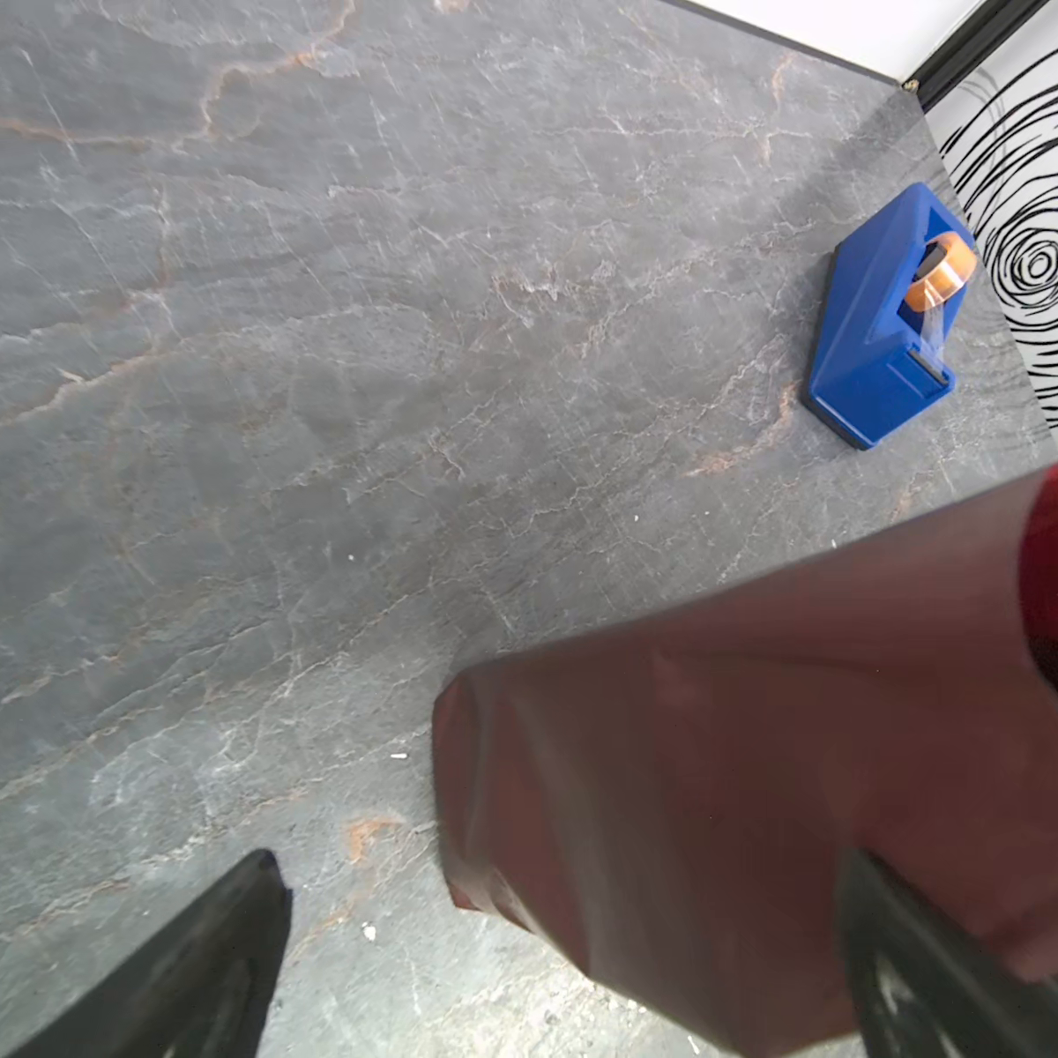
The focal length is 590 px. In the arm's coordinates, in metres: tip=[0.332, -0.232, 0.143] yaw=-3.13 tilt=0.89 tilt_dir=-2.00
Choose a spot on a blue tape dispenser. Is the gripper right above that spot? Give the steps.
Blue tape dispenser: pixel (882, 319)
Where the gripper would land: (382, 799)
Gap right in the picture ≈ 0.261 m
Gap up in the picture ≈ 0.241 m
Picture right, in the arm's axes = (cos(yaw), sin(yaw)) = (cos(-3.13), sin(-3.13)) = (-1.000, -0.012)
Picture up, in the arm's axes = (-sin(yaw), cos(yaw)) = (0.012, -1.000)
Move = gap right × picture right + gap up × picture up = 0.261 × (-1.000, -0.012) + 0.241 × (0.012, -1.000) = (-0.258, -0.244) m
New position = tip + move = (0.332, -0.232) + (-0.258, -0.244) = (0.074, -0.476) m
Distance to move = √((-0.258)² + (-0.244)²) = 0.355 m
Lined up (within 0.02 m)? 0.355 ≥ 0.02, so no
